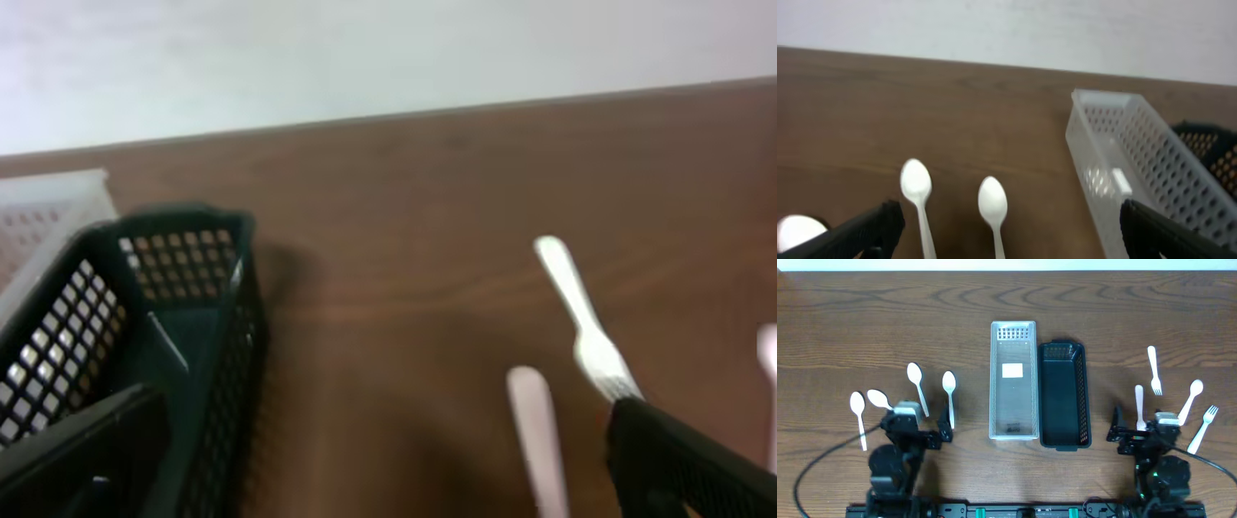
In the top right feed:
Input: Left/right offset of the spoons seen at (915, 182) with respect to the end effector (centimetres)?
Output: 12.5 centimetres to the left or so.
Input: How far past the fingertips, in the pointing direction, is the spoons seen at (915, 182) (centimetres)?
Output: I'd say 17.9 centimetres.
